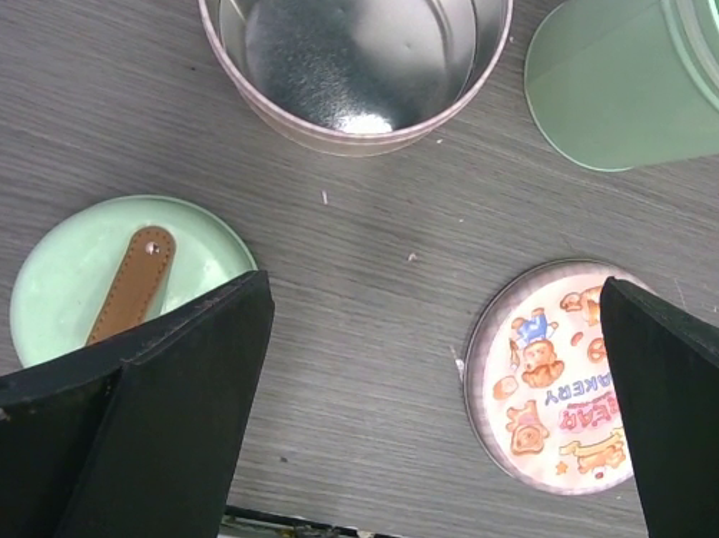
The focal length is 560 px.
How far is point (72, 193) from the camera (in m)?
0.27
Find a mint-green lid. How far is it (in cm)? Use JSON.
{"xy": [65, 278], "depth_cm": 24.7}
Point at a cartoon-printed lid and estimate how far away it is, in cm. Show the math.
Position in the image: (539, 388)
Edge pixels: (544, 490), (558, 262)
Size in pixels = √((558 − 544)² + (490 − 262)²) = 228 px
Actual size ≈ 12.8 cm
Depth = focal length × actual size / size in pixels = 560 × 12.8 / 228 = 31.4 cm
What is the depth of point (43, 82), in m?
0.27
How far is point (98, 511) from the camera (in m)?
0.07
